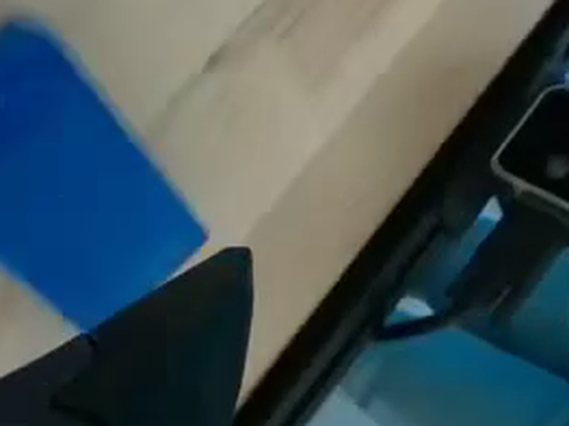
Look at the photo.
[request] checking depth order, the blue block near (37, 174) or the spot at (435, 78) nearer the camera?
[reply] The blue block near (37, 174).
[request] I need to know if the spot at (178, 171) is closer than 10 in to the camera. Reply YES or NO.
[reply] YES.
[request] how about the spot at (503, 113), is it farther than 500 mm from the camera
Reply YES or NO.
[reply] NO.
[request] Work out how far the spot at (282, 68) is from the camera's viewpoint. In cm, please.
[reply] 18.1 cm.
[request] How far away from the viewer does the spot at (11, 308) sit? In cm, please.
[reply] 16.0 cm.
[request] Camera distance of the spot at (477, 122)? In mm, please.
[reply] 244 mm.
